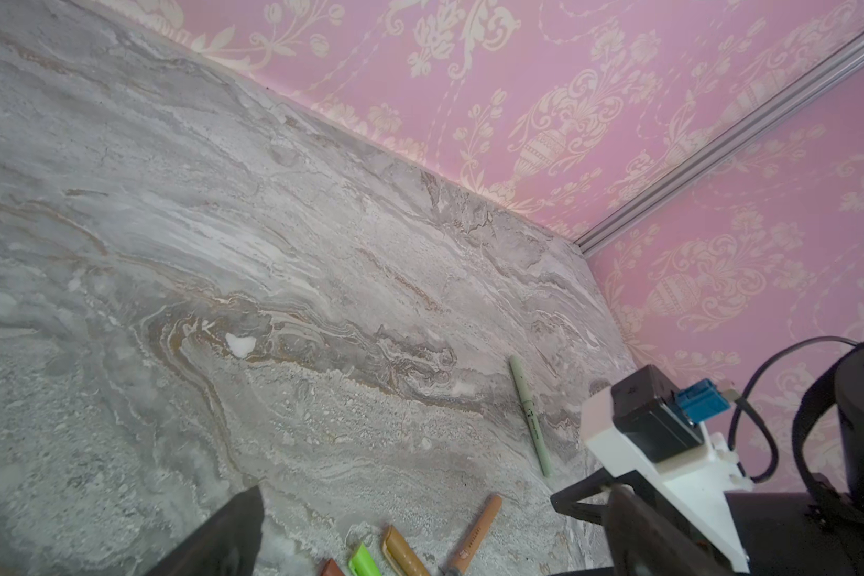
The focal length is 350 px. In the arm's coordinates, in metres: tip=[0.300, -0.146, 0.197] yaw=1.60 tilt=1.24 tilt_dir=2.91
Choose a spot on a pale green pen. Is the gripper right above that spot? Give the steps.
Pale green pen: at (530, 415)
Where the gripper would land: (245, 565)
Error right in the image ≈ 0.277 m
Error up in the image ≈ 0.151 m
Image right, in the arm's axes = (cos(yaw), sin(yaw)) = (cos(1.60), sin(1.60)) = (-0.029, 1.000)
Image up, in the arm's axes = (-sin(yaw), cos(yaw)) = (-1.000, -0.029)
Move = error right × image right + error up × image up = 0.277 × (-0.029, 1.000) + 0.151 × (-1.000, -0.029) = (-0.159, 0.273) m
New position = tip + move = (0.300, -0.146) + (-0.159, 0.273) = (0.141, 0.127) m
Distance to move = √((-0.159)² + 0.273²) = 0.316 m
Lined up (within 0.02 m)? 0.316 ≥ 0.02, so no
